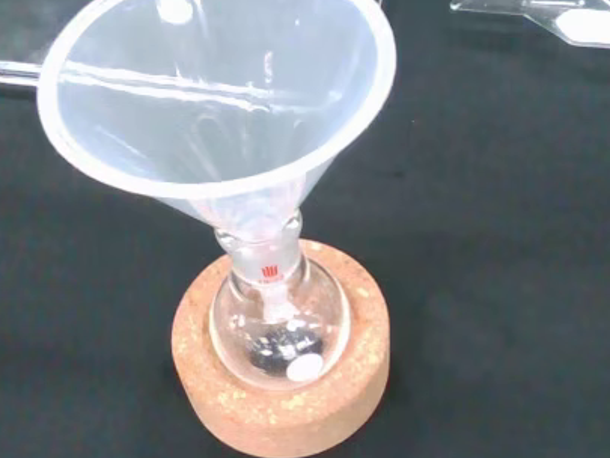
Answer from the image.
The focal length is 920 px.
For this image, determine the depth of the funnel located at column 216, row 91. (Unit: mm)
276 mm.
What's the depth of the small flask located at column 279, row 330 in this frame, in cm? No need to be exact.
32 cm.
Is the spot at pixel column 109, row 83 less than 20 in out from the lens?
Yes.
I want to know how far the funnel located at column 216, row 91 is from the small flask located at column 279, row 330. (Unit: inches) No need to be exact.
3 in.
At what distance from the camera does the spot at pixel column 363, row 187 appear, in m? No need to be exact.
0.41 m.
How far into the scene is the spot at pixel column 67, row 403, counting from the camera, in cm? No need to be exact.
36 cm.
